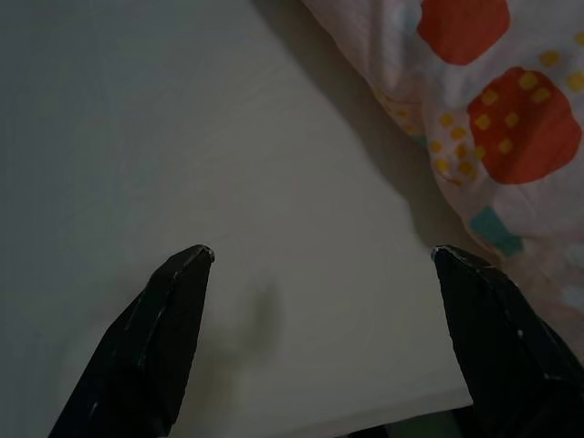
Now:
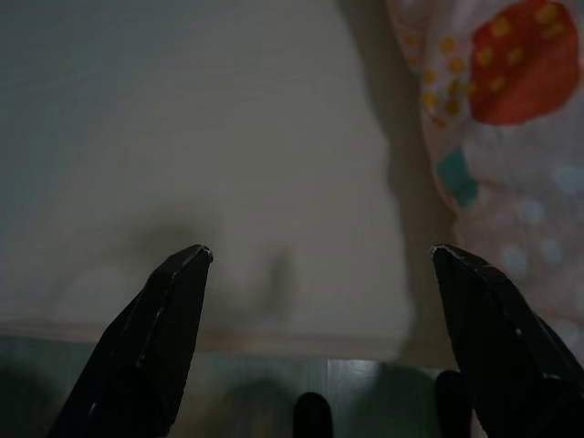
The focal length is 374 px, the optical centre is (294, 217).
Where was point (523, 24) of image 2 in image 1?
[511, 92]
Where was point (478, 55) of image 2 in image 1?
[476, 122]
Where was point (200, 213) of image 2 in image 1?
[252, 320]
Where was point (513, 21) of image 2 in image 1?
[498, 90]
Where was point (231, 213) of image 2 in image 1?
[282, 310]
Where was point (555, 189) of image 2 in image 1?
out of view
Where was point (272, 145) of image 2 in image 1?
[297, 233]
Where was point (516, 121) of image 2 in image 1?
[536, 177]
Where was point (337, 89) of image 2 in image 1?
[338, 163]
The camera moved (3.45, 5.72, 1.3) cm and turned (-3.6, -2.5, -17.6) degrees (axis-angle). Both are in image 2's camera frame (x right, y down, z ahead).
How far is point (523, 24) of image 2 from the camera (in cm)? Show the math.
In image 1: (511, 92)
Lens distortion: small
With the camera's turn undone = (511, 92) rotated by (3.6, 2.5, 17.6) degrees = (570, 140)
Parallax in y = 140 - 24 = 116 px
Pixels from centre = 140 - 217 = -77 px
Depth = (focal length * move down - pixels from centre * move ahead) / parallax = (374 * 5.72 - (-77) * 1.3) / 116 = (2139.28 - (-100.1)) / 116 = 2239.38 / 116 = 19.3 cm
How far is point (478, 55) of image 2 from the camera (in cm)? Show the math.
In image 1: (476, 122)
Lens distortion: small
With the camera's turn undone = (476, 122) rotated by (3.6, 2.5, 17.6) degrees = (524, 159)
Parallax in y = 159 - 55 = 104 px
Pixels from centre = 159 - 217 = -58 px
Depth = (focal length * move down - pixels from centre * move ahead) / parallax = (374 * 5.72 - (-58) * 1.3) / 104 = (2139.28 - (-75.4)) / 104 = 2214.68 / 104 = 21.3 cm
